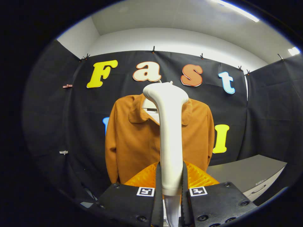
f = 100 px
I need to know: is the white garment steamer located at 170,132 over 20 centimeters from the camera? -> No.
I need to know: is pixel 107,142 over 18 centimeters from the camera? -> Yes.
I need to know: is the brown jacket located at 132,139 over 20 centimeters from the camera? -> Yes.
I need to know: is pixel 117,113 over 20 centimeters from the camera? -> Yes.
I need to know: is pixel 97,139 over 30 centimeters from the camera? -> Yes.
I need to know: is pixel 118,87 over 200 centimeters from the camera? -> No.
